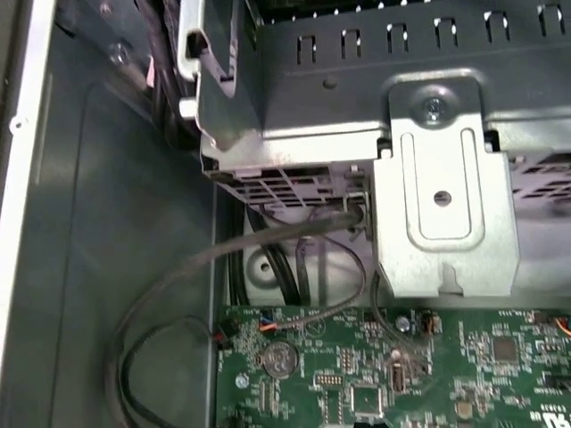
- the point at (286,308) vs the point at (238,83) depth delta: 63 mm
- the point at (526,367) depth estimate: 143 mm
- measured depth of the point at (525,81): 108 mm
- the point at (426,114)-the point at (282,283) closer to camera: The point at (426,114)
